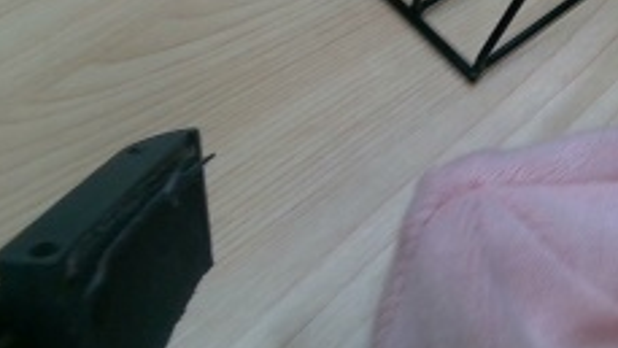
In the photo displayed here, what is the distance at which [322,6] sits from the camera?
8.29 inches

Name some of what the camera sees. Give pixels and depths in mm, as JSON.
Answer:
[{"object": "pink crown", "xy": [576, 295], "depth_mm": 159}]

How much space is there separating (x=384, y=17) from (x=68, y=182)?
11.6 centimetres

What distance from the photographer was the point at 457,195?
0.18 meters

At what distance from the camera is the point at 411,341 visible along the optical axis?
0.536ft

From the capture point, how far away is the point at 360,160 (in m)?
0.19

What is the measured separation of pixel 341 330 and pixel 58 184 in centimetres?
9.7

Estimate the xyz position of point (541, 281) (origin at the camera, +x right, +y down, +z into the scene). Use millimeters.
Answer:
(66, 31, 162)

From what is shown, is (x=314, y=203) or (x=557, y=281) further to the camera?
(x=314, y=203)

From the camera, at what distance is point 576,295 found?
0.523 ft

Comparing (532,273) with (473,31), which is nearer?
(532,273)

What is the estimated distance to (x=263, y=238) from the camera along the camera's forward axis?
179mm

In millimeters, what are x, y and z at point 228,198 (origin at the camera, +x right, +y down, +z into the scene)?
(-24, 7, 184)

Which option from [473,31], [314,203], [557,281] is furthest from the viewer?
[473,31]

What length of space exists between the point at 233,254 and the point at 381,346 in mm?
50

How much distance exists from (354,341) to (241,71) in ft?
0.31

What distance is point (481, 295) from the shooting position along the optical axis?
0.540ft

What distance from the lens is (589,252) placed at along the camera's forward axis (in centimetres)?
16.2
